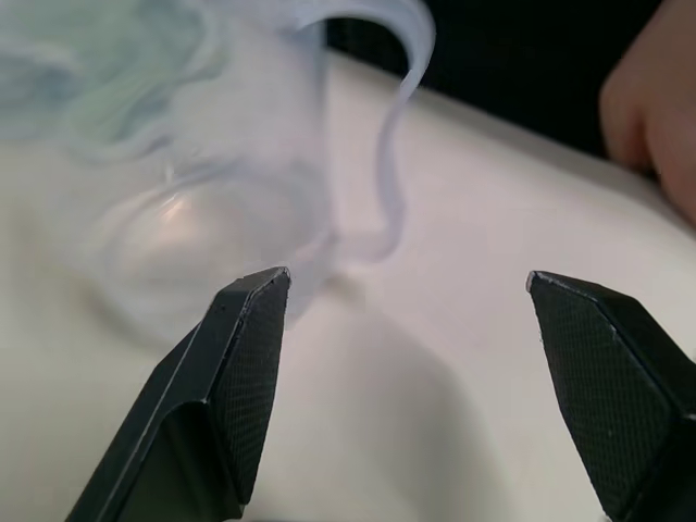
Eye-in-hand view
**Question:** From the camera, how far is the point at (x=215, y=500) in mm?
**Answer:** 62 mm

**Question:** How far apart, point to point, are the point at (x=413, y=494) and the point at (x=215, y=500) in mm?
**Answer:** 61 mm

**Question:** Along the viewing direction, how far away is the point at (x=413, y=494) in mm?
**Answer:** 106 mm

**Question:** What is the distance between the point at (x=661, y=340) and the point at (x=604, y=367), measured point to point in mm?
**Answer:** 9 mm

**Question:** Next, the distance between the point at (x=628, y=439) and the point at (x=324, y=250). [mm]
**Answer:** 112 mm

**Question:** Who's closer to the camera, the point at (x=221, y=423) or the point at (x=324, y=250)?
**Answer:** the point at (x=221, y=423)

